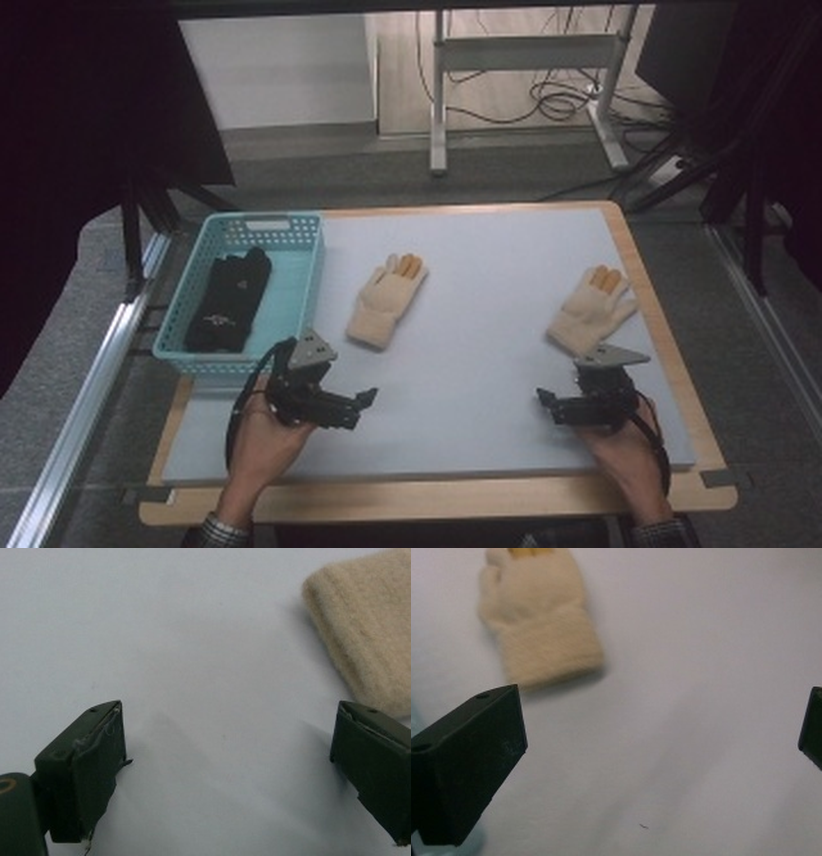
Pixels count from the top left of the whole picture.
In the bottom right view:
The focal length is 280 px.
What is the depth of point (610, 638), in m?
0.237
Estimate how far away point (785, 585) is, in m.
0.272
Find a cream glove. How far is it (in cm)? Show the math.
Location: (541, 619)
Edges: (487, 624), (586, 596)
Apparent span = sqrt((586 - 487)^2 + (624 - 596)^2) = 103 px
Physical span ≈ 8.1 cm
Depth = focal length * physical span / apparent span = 280 * 8.1 / 103 = 22.0 cm
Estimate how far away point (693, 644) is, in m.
0.234
